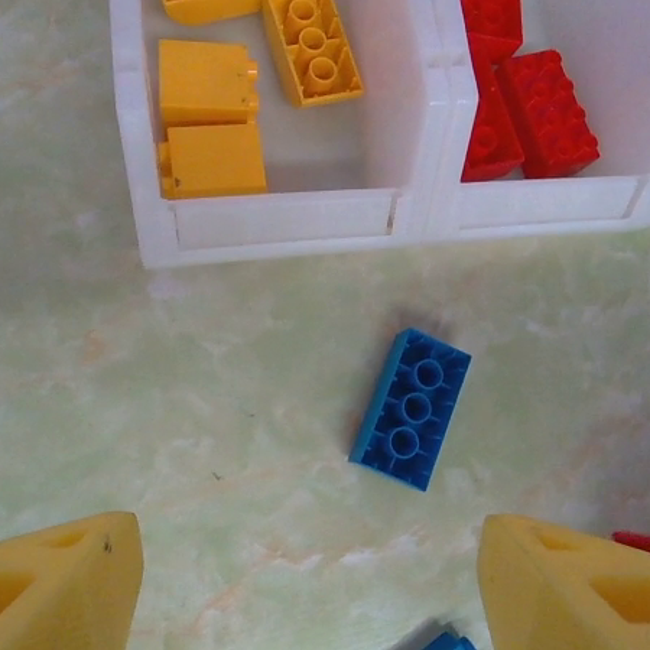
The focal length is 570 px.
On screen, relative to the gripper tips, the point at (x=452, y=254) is higher.
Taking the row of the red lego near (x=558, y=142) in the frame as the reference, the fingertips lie below it.
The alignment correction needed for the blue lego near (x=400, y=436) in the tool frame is 3.9 centimeters right and 9.0 centimeters down.
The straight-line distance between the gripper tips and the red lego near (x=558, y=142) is 25.9 centimeters.
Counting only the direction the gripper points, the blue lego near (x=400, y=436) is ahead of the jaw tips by 12.5 centimeters.
